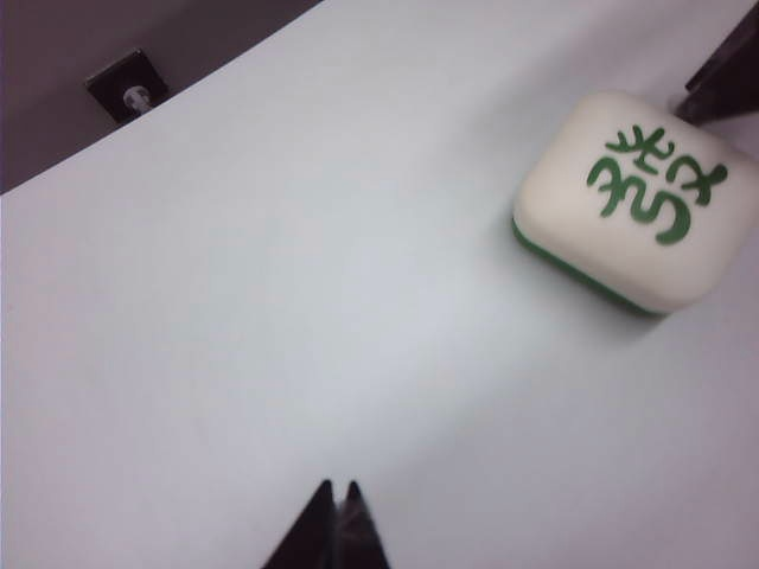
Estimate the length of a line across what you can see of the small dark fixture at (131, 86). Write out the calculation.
Actual span ~ 8.7 cm
Edge pixels: (101, 106), (156, 71)
Span in the image = sqrt((156 - 101)**2 + (106 - 71)**2) = 65 px
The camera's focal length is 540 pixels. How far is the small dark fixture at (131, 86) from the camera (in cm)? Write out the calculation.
Depth = focal length * actual span / span in the image = 540 * 8.7 / 65 = 72.3 cm
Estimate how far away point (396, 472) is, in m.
0.273
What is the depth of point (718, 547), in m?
0.254
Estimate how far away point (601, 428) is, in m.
0.273
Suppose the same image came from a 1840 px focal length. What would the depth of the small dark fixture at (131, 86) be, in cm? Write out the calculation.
Depth = focal length * actual span / span in the image = 1840 * 8.7 / 65 = 246.3 cm
